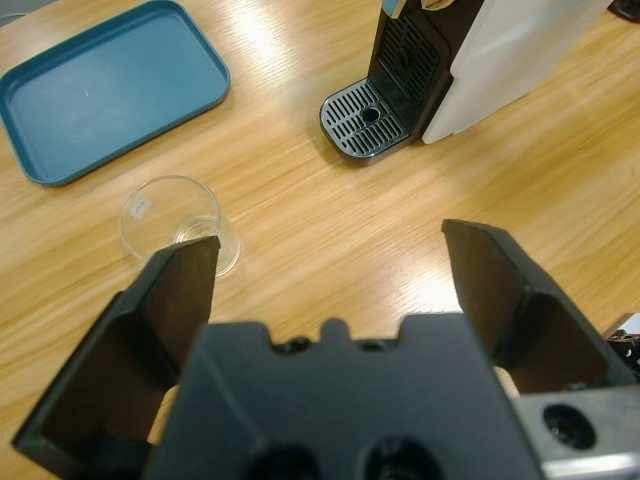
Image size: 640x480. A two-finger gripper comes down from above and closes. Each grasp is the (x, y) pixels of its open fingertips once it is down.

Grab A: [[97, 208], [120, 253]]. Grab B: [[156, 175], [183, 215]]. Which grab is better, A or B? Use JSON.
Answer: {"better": "B", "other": "misses"}

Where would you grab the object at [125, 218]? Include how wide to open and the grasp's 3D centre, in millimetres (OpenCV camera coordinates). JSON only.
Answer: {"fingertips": [[155, 170], [183, 221]], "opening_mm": 55, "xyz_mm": [-136, -55, 256]}

